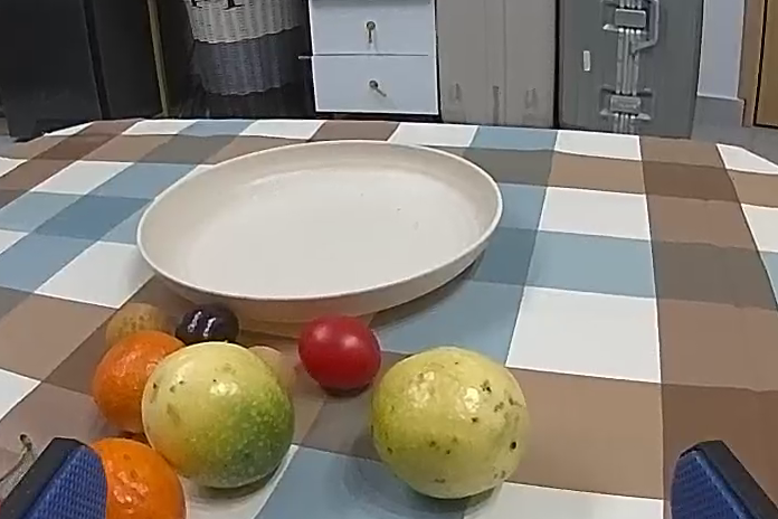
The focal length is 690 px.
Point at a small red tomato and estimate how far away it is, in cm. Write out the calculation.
Position in the image: (341, 354)
Opposite edges: (299, 354), (380, 354)
Apparent size = 380 - 299 = 81 px
Actual size ~ 3.5 cm
Distance = focal length * actual size / apparent size = 690 * 3.5 / 81 = 29.8 cm
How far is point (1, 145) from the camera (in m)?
2.413
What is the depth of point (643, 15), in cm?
162.6
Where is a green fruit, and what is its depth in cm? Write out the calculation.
Position in the image: (446, 414)
Opposite edges: (371, 423), (528, 423)
Apparent size = 528 - 371 = 157 px
Actual size ~ 5.3 cm
Distance = focal length * actual size / apparent size = 690 * 5.3 / 157 = 23.3 cm
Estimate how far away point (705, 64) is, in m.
2.134
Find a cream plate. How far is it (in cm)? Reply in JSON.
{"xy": [297, 233], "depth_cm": 44.0}
